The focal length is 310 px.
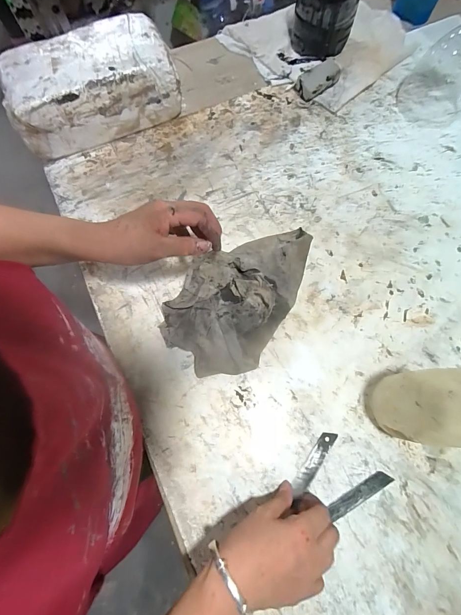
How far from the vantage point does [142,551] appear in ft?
3.563

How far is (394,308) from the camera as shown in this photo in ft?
1.421

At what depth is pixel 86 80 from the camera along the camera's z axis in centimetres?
43.6

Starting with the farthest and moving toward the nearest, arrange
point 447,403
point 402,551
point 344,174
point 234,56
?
point 234,56 → point 344,174 → point 402,551 → point 447,403

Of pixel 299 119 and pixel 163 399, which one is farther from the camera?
pixel 299 119

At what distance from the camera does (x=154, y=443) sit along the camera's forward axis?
381 mm

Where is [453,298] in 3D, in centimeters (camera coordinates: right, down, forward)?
(31.4, -1.3, 43.6)

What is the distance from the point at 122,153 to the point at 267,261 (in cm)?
31.9

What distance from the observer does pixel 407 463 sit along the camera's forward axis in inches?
14.84

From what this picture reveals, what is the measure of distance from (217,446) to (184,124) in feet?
1.684

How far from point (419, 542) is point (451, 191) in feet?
1.598

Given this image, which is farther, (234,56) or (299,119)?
(234,56)

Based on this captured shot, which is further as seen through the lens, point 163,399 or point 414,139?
point 414,139

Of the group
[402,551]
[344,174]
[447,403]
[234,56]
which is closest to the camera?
[447,403]

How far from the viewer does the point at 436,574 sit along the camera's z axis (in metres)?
0.344

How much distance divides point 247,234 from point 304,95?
0.287m

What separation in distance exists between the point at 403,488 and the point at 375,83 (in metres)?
0.634

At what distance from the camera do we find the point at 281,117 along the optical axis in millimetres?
538

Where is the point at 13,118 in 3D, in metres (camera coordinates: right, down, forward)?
(-0.303, -0.263, 0.434)

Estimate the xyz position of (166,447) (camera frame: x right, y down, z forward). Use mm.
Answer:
(-77, 168, 380)

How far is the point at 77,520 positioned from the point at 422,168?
618 mm

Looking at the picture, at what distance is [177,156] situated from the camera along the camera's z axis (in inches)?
20.25

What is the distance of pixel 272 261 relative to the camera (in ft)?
1.369
